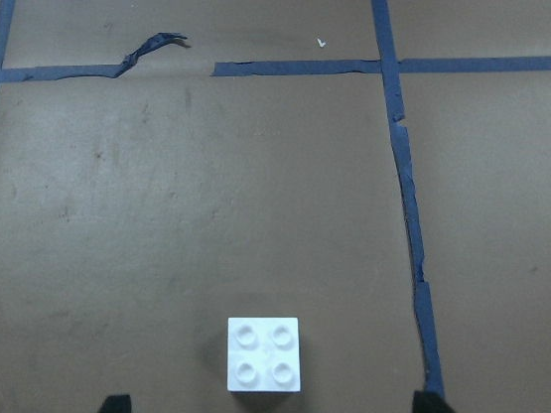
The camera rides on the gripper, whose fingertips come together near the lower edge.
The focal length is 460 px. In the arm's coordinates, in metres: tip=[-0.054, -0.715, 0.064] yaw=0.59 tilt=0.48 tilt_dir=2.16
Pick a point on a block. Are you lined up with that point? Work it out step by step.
Block: pixel (263, 347)
Where the gripper would land: (262, 408)
Error right in the image ≈ 0.000 m
Error up in the image ≈ 0.025 m
Image right, in the arm's axes = (cos(yaw), sin(yaw)) = (cos(0.59), sin(0.59)) = (0.831, 0.556)
Image up, in the arm's axes = (-sin(yaw), cos(yaw)) = (-0.556, 0.831)
Move = error right * image right + error up * image up = 0.000 * (0.831, 0.556) + 0.025 * (-0.556, 0.831) = (-0.014, 0.021) m
New position = tip + move = (-0.054, -0.715) + (-0.014, 0.021) = (-0.068, -0.694) m
Distance to move = sqrt((-0.014)^2 + 0.021^2) = 0.025 m
Lined up (within 0.02 m)? 0.025 >= 0.02, so no
